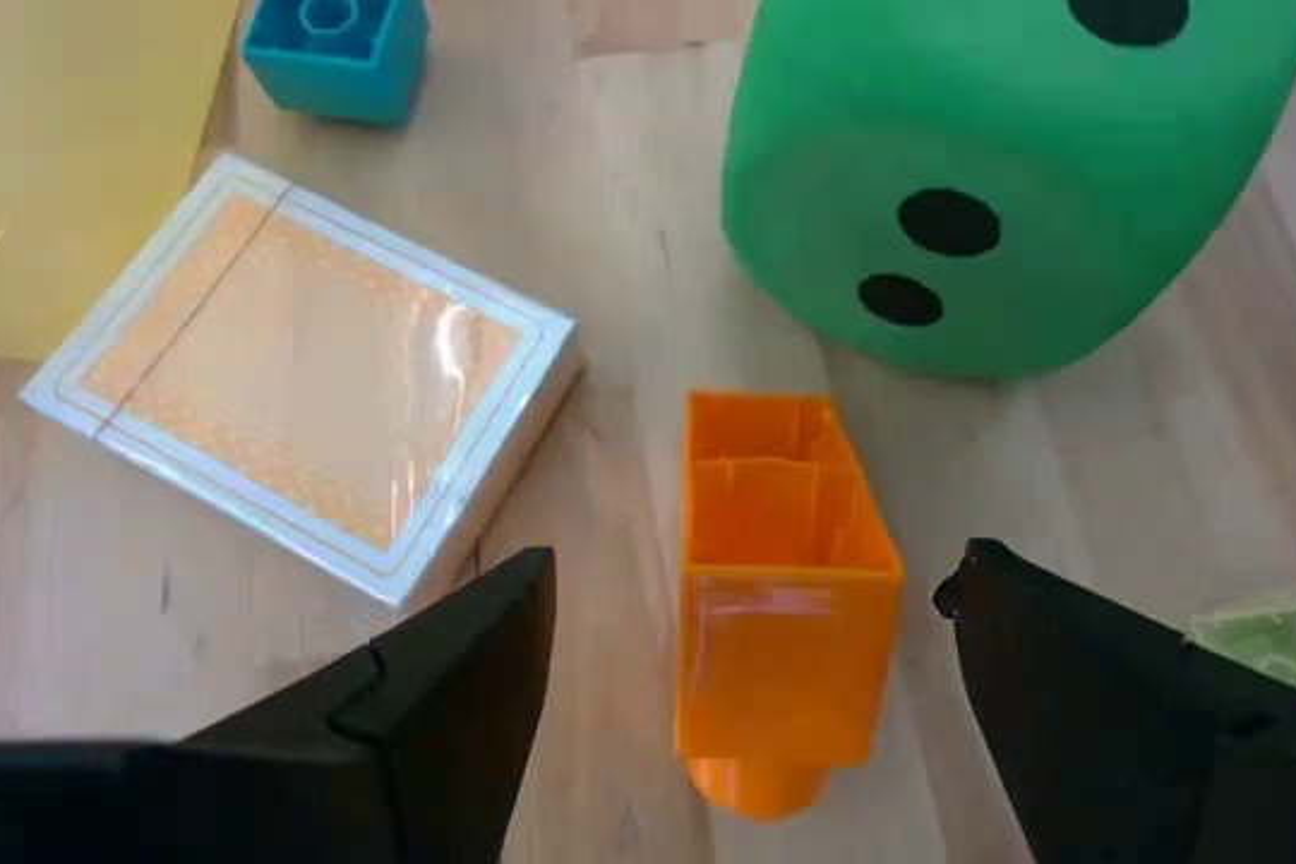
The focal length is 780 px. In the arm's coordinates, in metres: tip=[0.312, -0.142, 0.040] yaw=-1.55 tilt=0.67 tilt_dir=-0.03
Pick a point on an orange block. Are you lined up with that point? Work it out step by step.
Orange block: at (778, 589)
Where the gripper would land if lowered straight down: (755, 575)
Error right in the image ≈ 0.004 m
Error up in the image ≈ -0.002 m
Image right, in the arm's axes = (cos(yaw), sin(yaw)) = (cos(-1.55), sin(-1.55)) = (0.021, -1.000)
Image up, in the arm's axes = (-sin(yaw), cos(yaw)) = (1.000, 0.021)
Move = error right * image right + error up * image up = 0.004 * (0.021, -1.000) + (-0.002) * (1.000, 0.021) = (-0.002, -0.004) m
New position = tip + move = (0.312, -0.142) + (-0.002, -0.004) = (0.310, -0.146) m
Distance to move = sqrt((-0.002)^2 + (-0.004)^2) = 0.004 m
Lined up (within 0.02 m)? 0.004 < 0.02, so yes
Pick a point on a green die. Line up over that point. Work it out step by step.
Green die: at (1014, 157)
Where the gripper would land if lowered straight down: (755, 575)
Error right in the image ≈ 0.037 m
Error up in the image ≈ 0.056 m
Image right, in the arm's axes = (cos(yaw), sin(yaw)) = (cos(-1.55), sin(-1.55)) = (0.021, -1.000)
Image up, in the arm's axes = (-sin(yaw), cos(yaw)) = (1.000, 0.021)
Move = error right * image right + error up * image up = 0.037 * (0.021, -1.000) + 0.056 * (1.000, 0.021) = (0.057, -0.036) m
New position = tip + move = (0.312, -0.142) + (0.057, -0.036) = (0.369, -0.178) m
Distance to move = sqrt(0.057^2 + (-0.036)^2) = 0.067 m
Lined up before moving (within 0.02 m)? 0.067 >= 0.02, so no
